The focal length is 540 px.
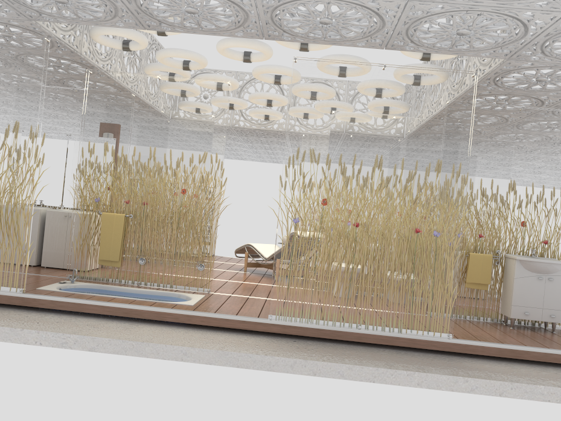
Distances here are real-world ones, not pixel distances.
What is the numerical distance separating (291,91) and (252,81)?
6.62m

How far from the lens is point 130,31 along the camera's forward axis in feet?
21.2

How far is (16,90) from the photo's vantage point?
5.40 metres

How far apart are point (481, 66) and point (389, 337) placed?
327cm

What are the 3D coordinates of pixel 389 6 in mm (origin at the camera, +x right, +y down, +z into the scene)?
(878, -1635, 4301)

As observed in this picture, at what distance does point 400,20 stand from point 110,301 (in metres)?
3.84

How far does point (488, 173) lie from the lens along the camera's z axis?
6.40 meters

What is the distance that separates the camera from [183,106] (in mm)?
6584

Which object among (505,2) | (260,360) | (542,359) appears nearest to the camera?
(505,2)

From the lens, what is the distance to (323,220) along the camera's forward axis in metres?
5.25

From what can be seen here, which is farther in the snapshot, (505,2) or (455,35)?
(455,35)

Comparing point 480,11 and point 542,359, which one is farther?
point 542,359

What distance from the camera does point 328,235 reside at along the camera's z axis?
5243mm

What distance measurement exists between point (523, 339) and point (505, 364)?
628 mm

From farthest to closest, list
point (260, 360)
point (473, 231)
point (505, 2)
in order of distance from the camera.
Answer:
point (473, 231) → point (260, 360) → point (505, 2)

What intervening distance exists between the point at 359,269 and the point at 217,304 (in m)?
1.64

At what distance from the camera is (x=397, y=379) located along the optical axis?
453 centimetres

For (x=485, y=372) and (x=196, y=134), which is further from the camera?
(x=196, y=134)

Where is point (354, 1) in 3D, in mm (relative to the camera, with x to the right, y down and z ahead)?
(591, -1662, 4258)

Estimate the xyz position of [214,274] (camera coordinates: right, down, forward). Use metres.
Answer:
(-1.04, 1.00, 8.41)

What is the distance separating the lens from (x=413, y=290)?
17.1 ft

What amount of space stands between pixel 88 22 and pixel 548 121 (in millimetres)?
5284

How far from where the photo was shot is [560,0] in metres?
3.89
